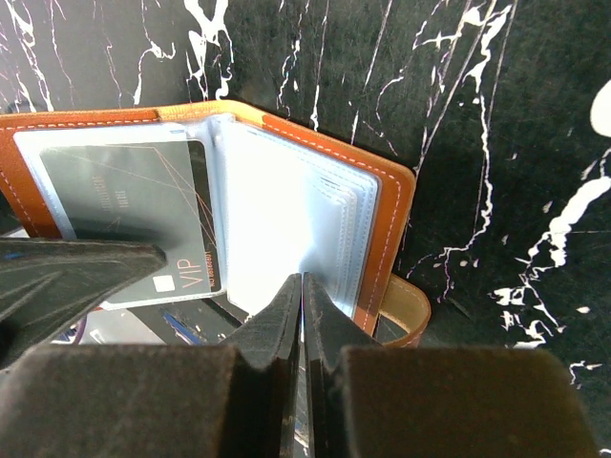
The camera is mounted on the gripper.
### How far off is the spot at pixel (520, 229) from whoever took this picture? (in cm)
roughly 9.7 centimetres

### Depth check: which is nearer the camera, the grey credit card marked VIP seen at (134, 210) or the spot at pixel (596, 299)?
the spot at pixel (596, 299)

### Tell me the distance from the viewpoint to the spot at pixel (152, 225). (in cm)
roughly 15.2 centimetres

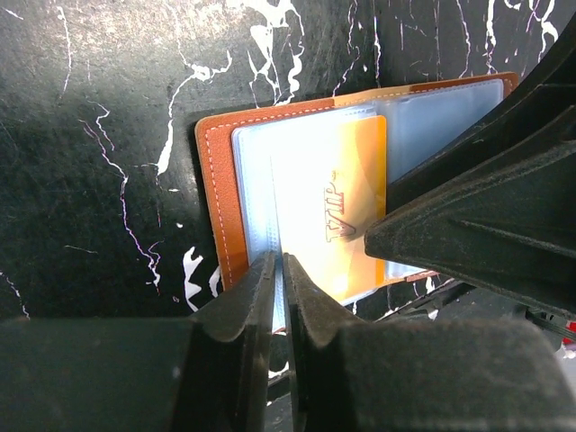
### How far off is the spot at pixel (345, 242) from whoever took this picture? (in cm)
roughly 16.1 centimetres

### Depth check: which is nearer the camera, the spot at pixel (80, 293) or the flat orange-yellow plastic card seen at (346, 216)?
the spot at pixel (80, 293)

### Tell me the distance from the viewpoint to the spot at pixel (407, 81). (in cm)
roughly 16.8 centimetres

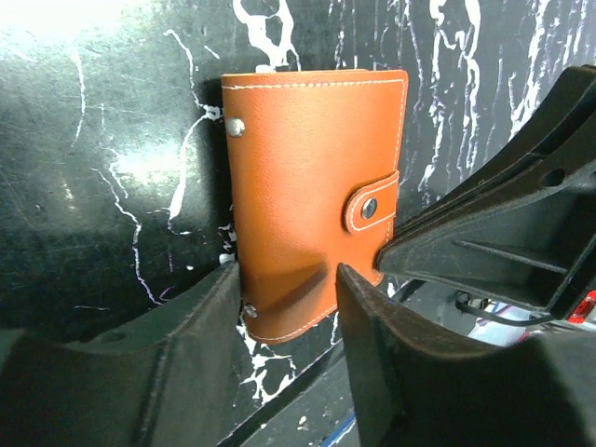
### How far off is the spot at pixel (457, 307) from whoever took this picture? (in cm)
roughly 36.2 centimetres

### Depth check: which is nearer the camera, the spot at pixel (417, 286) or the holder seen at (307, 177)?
the holder seen at (307, 177)

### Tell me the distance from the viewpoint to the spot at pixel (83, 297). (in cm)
roughly 11.3 centimetres

